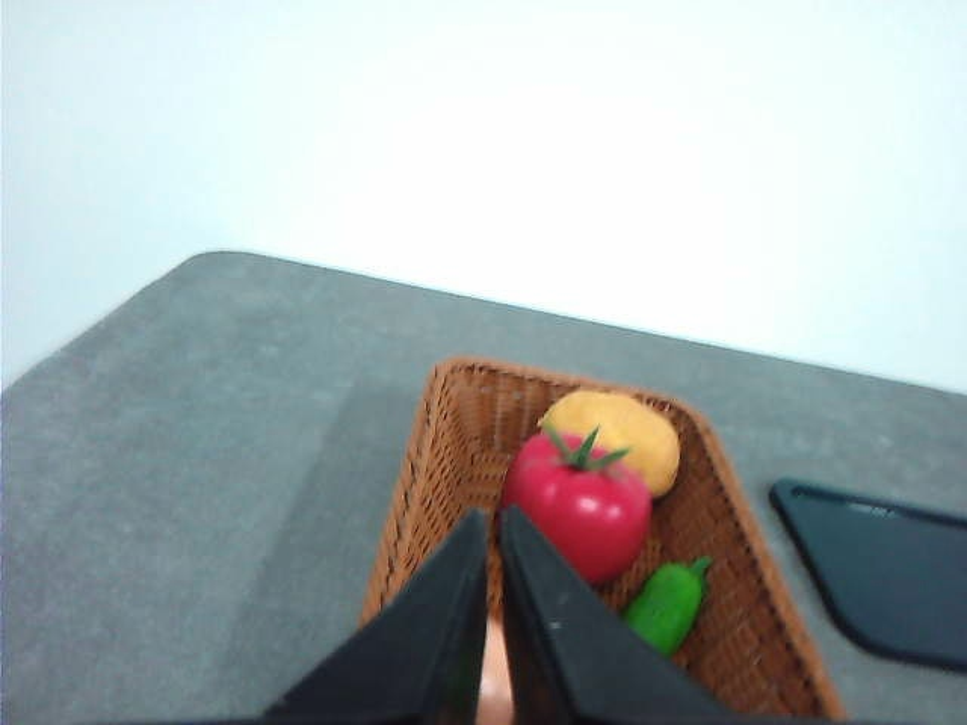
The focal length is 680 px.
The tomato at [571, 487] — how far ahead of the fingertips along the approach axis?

7.8 in.

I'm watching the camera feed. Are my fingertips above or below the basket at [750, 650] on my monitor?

Above.

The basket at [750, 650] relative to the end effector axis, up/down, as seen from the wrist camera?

6.5 in down.

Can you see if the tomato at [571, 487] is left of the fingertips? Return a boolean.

False

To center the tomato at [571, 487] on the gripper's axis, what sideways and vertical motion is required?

1.5 in right; 4.3 in down.

